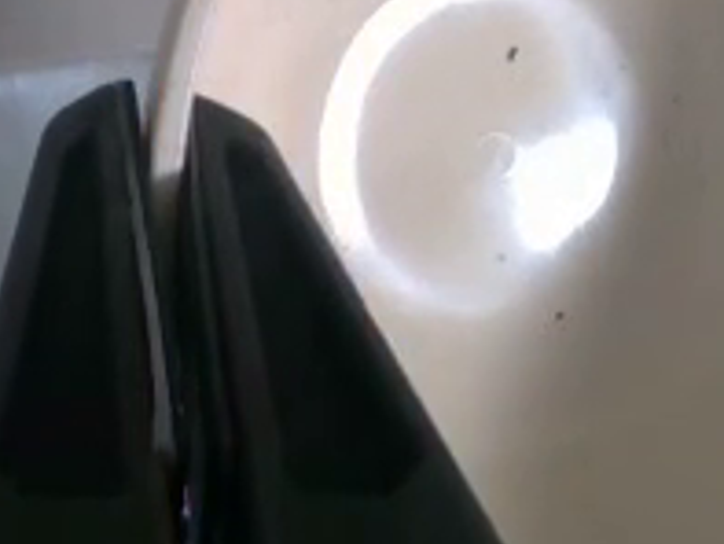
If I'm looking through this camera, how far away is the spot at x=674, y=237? 0.181 meters
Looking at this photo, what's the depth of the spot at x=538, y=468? 0.172 meters
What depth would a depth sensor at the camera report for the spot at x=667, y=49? 0.177 meters
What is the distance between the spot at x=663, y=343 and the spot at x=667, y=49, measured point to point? 0.040 meters
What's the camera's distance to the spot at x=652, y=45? 0.177 meters
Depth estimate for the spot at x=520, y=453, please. 0.173 meters
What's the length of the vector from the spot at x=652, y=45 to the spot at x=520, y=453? 0.059 meters
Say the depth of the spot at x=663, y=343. 0.179 meters
